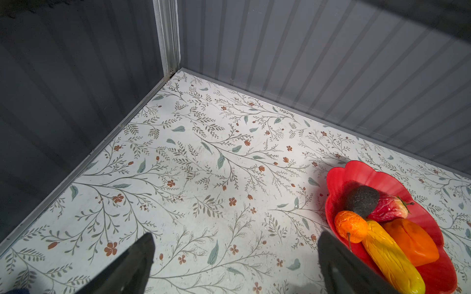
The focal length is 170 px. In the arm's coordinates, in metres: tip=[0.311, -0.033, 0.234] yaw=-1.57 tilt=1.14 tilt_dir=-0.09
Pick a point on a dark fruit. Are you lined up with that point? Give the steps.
Dark fruit: at (363, 196)
Going straight down, the gripper lands at: (207, 270)
Offset right in the picture ≈ 0.306 m
Offset up in the picture ≈ 0.114 m
Picture right, in the arm's axes = (cos(yaw), sin(yaw)) = (cos(-1.57), sin(-1.57)) = (0.001, -1.000)
Picture up, in the arm's axes = (-sin(yaw), cos(yaw)) = (1.000, 0.001)
Move = offset right × picture right + offset up × picture up = 0.306 × (0.001, -1.000) + 0.114 × (1.000, 0.001) = (0.114, -0.306) m
Goal = tip + move = (0.311, -0.033) + (0.114, -0.306) = (0.425, -0.339) m
Distance to move = √(0.114² + (-0.306)²) = 0.327 m
Lined up (within 0.02 m)? 0.327 ≥ 0.02, so no
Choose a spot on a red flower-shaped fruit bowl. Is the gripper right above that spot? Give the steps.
Red flower-shaped fruit bowl: at (357, 175)
Going straight down, the gripper lands at: (207, 270)
Offset right in the picture ≈ 0.338 m
Offset up in the picture ≈ 0.173 m
Picture right, in the arm's axes = (cos(yaw), sin(yaw)) = (cos(-1.57), sin(-1.57)) = (0.001, -1.000)
Picture up, in the arm's axes = (-sin(yaw), cos(yaw)) = (1.000, 0.001)
Move = offset right × picture right + offset up × picture up = 0.338 × (0.001, -1.000) + 0.173 × (1.000, 0.001) = (0.173, -0.338) m
Goal = tip + move = (0.311, -0.033) + (0.173, -0.338) = (0.484, -0.371) m
Distance to move = √(0.173² + (-0.338)²) = 0.380 m
Lined up (within 0.02 m)? 0.380 ≥ 0.02, so no
